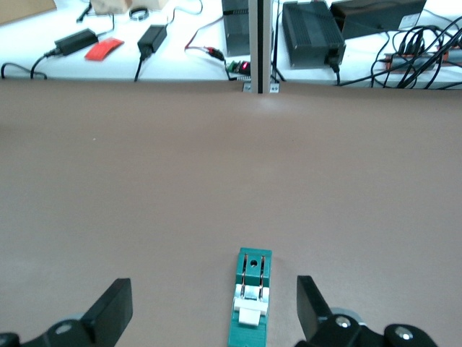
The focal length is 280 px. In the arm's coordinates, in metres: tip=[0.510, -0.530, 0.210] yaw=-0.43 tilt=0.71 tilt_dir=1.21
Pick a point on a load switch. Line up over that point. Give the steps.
Load switch: at (250, 299)
Where the gripper would land: (235, 325)
Error right in the image ≈ 0.017 m
Error up in the image ≈ 0.027 m
Image right, in the arm's axes = (cos(yaw), sin(yaw)) = (cos(-0.43), sin(-0.43)) = (0.909, -0.417)
Image up, in the arm's axes = (-sin(yaw), cos(yaw)) = (0.417, 0.909)
Move = error right · image right + error up · image up = 0.017 · (0.909, -0.417) + 0.027 · (0.417, 0.909) = (0.027, 0.017) m
Goal = tip + move = (0.510, -0.530) + (0.027, 0.017) = (0.537, -0.513) m
Length of the move = √(0.027² + 0.017²) = 0.032 m
Lined up before moving (within 0.02 m)? 0.032 ≥ 0.02, so no
